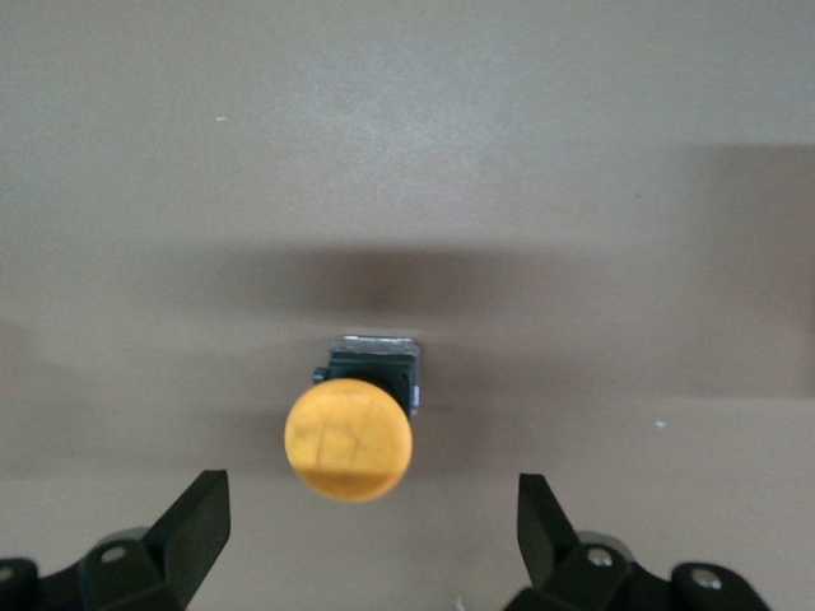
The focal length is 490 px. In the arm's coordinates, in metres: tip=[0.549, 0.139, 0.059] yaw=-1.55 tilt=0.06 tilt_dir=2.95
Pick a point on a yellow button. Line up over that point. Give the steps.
Yellow button: pixel (349, 439)
Going straight down, the gripper lands at: (378, 486)
Error right in the picture ≈ -0.007 m
Error up in the picture ≈ 0.023 m
Picture right, in the arm's axes = (cos(yaw), sin(yaw)) = (cos(-1.55), sin(-1.55)) = (0.021, -1.000)
Picture up, in the arm's axes = (-sin(yaw), cos(yaw)) = (1.000, 0.021)
Move = error right × picture right + error up × picture up = -0.007 × (0.021, -1.000) + 0.023 × (1.000, 0.021) = (0.023, 0.007) m
New position = tip + move = (0.549, 0.139) + (0.023, 0.007) = (0.572, 0.146) m
Length of the move = √(0.023² + 0.007²) = 0.024 m
Lined up before moving (within 0.02 m)? 0.024 ≥ 0.02, so no
